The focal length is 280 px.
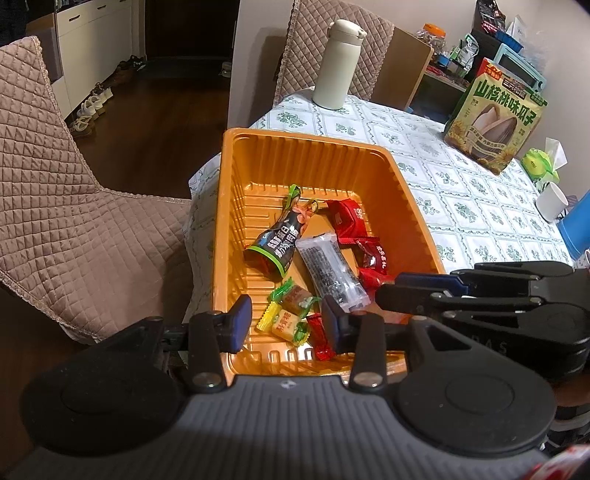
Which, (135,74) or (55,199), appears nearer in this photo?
(55,199)

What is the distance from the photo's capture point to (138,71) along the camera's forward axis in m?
2.051

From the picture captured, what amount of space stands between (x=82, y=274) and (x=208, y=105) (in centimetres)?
162.7

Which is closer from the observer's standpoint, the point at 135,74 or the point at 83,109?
the point at 83,109

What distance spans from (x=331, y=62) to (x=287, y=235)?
369mm

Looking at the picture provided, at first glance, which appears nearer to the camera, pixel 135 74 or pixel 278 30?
pixel 278 30

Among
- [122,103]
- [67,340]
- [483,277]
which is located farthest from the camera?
[122,103]

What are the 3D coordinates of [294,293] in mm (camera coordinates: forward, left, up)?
(249, -6, -55)

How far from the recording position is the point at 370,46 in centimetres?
92.6

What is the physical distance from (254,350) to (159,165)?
139.2cm

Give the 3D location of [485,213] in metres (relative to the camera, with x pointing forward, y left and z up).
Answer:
(0.424, -0.373, 0.038)

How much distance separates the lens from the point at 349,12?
821mm

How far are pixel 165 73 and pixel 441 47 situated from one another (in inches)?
90.07

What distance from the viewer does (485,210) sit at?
1.414 ft

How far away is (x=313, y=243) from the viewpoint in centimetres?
27.9

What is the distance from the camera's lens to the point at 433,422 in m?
0.041

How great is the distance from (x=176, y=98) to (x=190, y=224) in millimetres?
1926

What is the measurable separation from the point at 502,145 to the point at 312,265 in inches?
22.92

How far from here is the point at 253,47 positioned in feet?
3.663

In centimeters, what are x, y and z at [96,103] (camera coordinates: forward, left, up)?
(150.9, 143.5, 97.4)

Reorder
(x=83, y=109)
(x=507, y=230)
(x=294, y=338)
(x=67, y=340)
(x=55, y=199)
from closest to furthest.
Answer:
(x=294, y=338), (x=507, y=230), (x=55, y=199), (x=67, y=340), (x=83, y=109)

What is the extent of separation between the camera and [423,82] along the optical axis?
104.0 cm

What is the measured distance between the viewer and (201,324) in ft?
0.303
